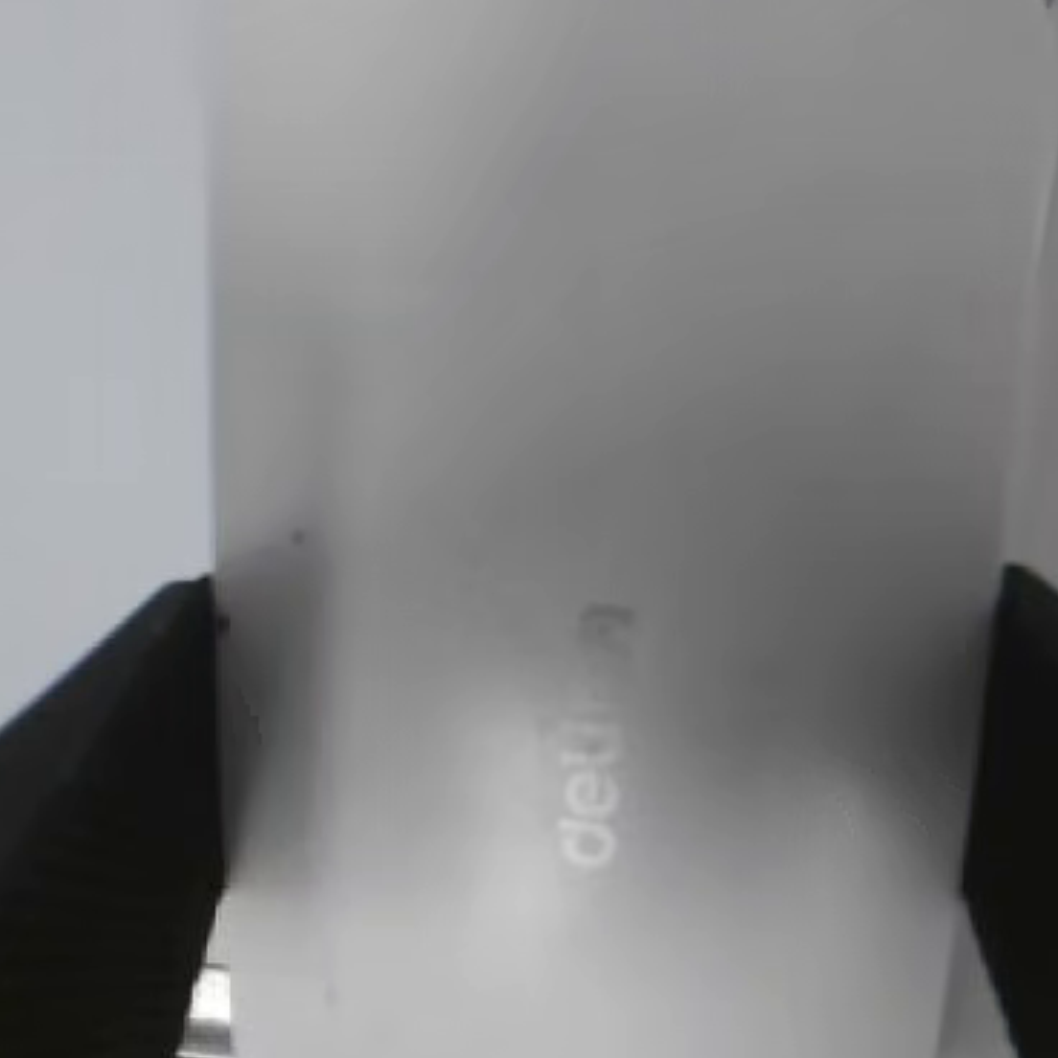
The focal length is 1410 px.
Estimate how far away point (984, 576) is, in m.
0.113
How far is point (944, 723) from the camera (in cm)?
11.5
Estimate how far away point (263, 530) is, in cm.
11.2
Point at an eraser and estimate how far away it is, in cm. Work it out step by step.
Pixel: (616, 309)
Endpoints: (217, 474), (1005, 481)
Apparent size = √((1005 - 217)² + (481 - 474)²) = 788 px
True size ≈ 6.2 cm
Distance = focal length × true size / apparent size = 1410 × 6.2 / 788 = 11.1 cm
